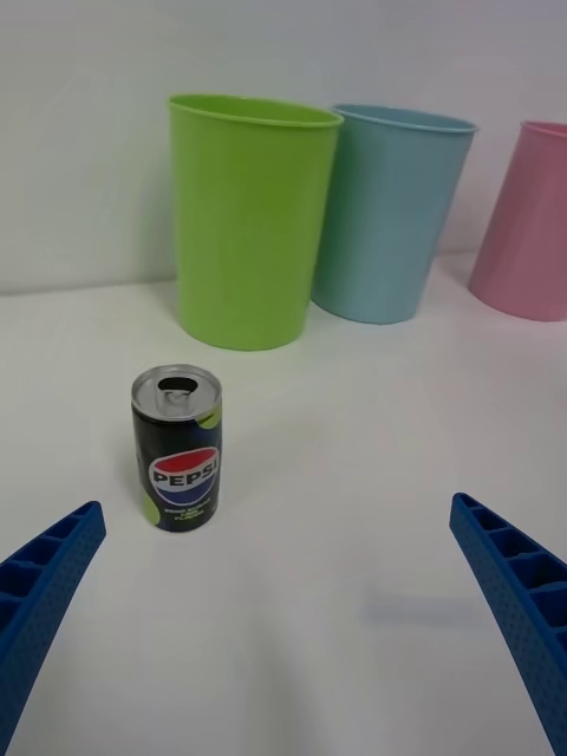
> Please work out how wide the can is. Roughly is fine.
5 cm.
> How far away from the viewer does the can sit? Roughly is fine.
26 cm.
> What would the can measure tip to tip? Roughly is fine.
11 cm.
